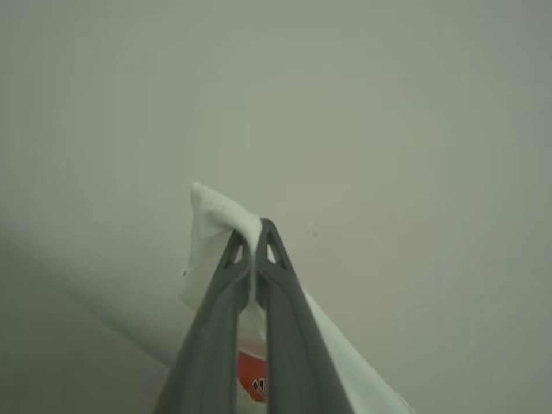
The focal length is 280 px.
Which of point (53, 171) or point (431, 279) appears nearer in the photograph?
point (53, 171)

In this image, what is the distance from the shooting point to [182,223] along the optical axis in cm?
41.9

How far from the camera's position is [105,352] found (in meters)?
0.289

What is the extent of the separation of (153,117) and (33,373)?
1.044 feet

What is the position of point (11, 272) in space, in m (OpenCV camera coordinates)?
(-0.290, 0.073, 0.273)

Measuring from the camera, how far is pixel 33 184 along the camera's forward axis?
1.248 ft

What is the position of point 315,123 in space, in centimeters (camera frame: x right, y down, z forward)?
(5.5, -12.0, 40.6)

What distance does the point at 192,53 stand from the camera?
1.194 feet

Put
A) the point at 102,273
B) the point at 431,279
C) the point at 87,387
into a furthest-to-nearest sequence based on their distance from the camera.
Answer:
the point at 431,279, the point at 102,273, the point at 87,387

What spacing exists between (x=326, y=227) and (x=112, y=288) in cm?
35.8

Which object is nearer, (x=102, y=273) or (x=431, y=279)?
(x=102, y=273)

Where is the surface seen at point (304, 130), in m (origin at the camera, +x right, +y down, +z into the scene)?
(0.040, -0.110, 0.407)

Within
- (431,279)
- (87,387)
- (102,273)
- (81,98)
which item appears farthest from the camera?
(431,279)

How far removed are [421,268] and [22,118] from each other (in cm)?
65.6

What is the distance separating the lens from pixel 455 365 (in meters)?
0.541

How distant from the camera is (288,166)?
416 mm

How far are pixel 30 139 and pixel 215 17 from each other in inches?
12.57

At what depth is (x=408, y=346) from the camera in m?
0.517

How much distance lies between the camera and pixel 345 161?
16.70 inches

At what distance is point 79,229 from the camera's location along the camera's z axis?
40.3cm

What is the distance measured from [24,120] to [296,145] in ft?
1.305

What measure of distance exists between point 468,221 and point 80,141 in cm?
60.9

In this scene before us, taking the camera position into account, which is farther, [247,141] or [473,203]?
[473,203]
